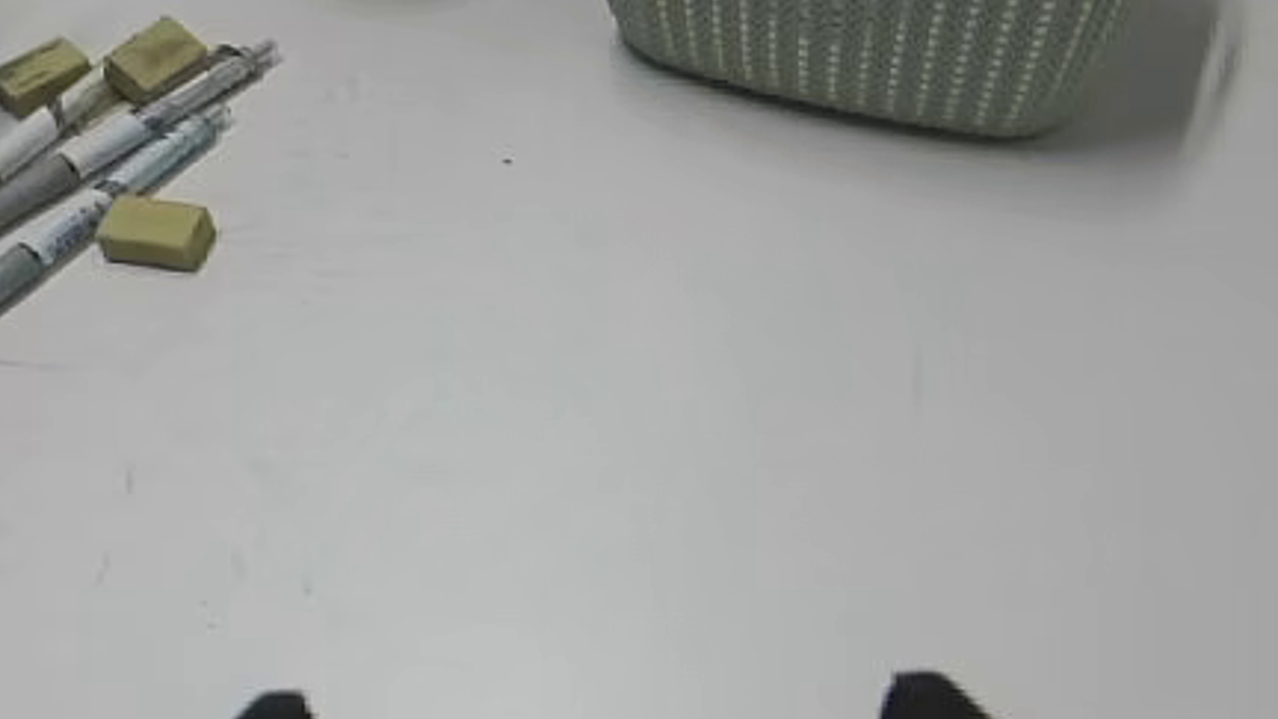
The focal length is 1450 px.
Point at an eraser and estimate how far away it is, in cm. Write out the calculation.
Position in the image: (146, 232)
Edge pixels: (102, 226), (214, 241)
Apparent span = √((214 − 102)² + (241 − 226)²) = 113 px
True span ≈ 3.7 cm
Depth = focal length × true span / apparent span = 1450 × 3.7 / 113 = 47.5 cm
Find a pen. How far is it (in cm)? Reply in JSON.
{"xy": [66, 232], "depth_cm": 49.4}
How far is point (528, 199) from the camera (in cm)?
50.3
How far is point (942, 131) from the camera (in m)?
0.516
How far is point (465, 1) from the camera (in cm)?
57.3
